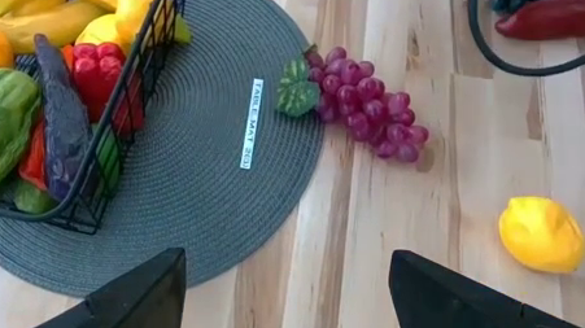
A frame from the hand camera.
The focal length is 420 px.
<question>Sideways move to line up with the basket at column 78, row 219, please. Answer in millimeters.</question>
<answer>168 to the left</answer>
<question>By how much, and which way, is the lemon at column 542, row 237 off to the side of the gripper? Answer in millimeters.</question>
<answer>209 to the right</answer>
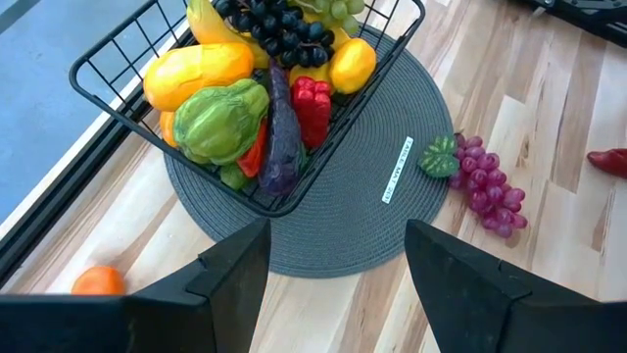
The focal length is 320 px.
<question>Sideways move to line up with the eggplant at column 279, row 173, please. Answer in millimeters.</question>
<answer>43 to the left</answer>
<question>By how much, and which way, is the red pepper at column 310, row 91 off to the side of the gripper? Answer in millimeters.</question>
<answer>17 to the left</answer>
